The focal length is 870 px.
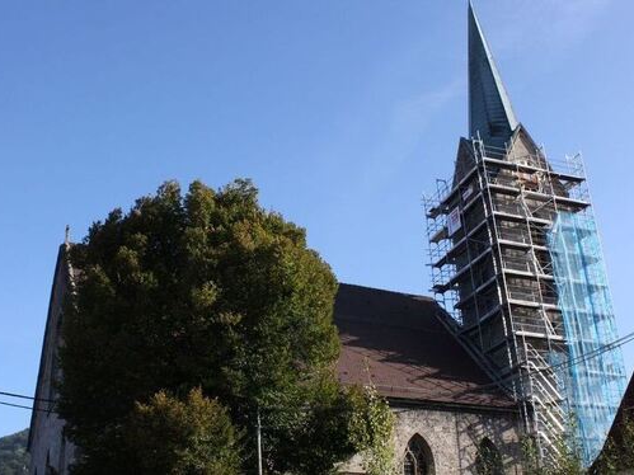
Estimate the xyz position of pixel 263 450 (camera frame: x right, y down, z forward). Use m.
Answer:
(-1.23, 4.92, 20.12)

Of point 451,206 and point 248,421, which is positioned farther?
point 451,206

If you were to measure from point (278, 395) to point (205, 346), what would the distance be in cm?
204

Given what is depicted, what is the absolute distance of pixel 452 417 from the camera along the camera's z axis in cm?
2906

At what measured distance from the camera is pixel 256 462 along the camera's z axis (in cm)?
1972

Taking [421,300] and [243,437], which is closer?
[243,437]

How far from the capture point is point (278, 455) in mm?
20279

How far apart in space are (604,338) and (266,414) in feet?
63.4

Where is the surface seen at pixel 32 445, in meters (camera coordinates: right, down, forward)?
(-11.95, 8.73, 36.92)

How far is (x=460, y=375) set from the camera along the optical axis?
31.8m

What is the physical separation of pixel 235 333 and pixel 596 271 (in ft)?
71.8

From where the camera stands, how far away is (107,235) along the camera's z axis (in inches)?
849

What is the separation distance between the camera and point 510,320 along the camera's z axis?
3341 centimetres

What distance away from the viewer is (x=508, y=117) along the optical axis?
135ft

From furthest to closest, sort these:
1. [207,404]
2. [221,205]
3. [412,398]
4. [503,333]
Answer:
[503,333] → [412,398] → [221,205] → [207,404]

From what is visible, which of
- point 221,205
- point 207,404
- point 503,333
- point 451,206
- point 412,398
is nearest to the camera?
point 207,404

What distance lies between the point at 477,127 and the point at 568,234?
25.7 feet

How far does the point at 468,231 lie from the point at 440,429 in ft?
38.4

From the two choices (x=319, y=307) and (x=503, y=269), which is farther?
(x=503, y=269)

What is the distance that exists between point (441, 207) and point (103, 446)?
24288 mm

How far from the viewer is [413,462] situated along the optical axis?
27.8 metres

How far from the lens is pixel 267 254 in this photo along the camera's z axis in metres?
19.9

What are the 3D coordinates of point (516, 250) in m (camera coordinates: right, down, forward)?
(8.31, 0.56, 35.91)
